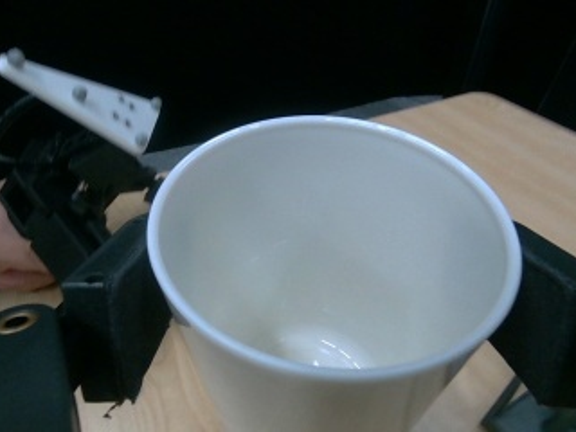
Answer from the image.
Which is nearest the camera out of pixel (x=330, y=89) and the cup at (x=330, y=261)? -> the cup at (x=330, y=261)
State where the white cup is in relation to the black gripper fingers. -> Between them
Next: depth of pixel (x=575, y=243) minus depth of pixel (x=72, y=157). Report lengths in centimeters. -> 10.6cm
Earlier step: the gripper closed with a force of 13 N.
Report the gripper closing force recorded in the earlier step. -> 13 N
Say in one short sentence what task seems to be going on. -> A gripper seems to be grasping or moving a white cup.
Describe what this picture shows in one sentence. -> A white cup sits between two black gripper fingers above a light wooden table, with a white plate bearing grey balls and part of a hand at the left.
